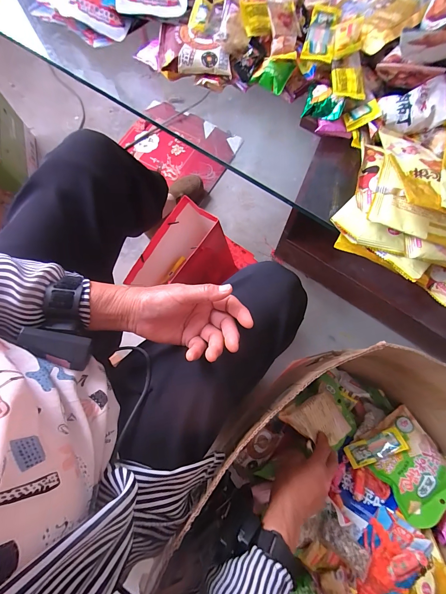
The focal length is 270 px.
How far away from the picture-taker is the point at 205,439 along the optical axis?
347mm

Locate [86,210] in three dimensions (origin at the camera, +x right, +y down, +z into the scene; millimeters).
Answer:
(-199, -126, 400)

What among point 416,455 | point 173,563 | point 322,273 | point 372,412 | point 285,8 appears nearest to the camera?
point 285,8

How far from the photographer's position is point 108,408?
0.309 meters

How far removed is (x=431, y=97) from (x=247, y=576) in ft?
1.868

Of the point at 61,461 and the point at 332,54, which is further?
the point at 332,54

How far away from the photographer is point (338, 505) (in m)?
0.468

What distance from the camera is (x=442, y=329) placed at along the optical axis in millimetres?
636

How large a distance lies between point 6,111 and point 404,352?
1203 mm

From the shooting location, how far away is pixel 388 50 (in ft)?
1.129

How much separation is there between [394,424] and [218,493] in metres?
0.338

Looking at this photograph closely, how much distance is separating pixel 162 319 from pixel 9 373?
0.478ft

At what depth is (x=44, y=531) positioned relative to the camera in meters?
0.175

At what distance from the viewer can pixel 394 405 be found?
1.730 feet

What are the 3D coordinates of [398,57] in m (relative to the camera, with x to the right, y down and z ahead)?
(0.214, -0.293, 0.336)

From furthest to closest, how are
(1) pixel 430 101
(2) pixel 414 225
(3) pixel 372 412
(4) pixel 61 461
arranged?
(3) pixel 372 412 > (1) pixel 430 101 > (2) pixel 414 225 > (4) pixel 61 461

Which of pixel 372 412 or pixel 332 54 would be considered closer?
pixel 332 54

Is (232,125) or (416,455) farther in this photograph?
(232,125)

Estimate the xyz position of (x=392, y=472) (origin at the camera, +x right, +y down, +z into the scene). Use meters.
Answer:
(0.285, 0.296, 0.463)

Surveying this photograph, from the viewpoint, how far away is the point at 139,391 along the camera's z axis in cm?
33.1

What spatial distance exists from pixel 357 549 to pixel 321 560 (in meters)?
0.066

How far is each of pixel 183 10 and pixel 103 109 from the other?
84.6cm

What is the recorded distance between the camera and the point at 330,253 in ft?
2.195
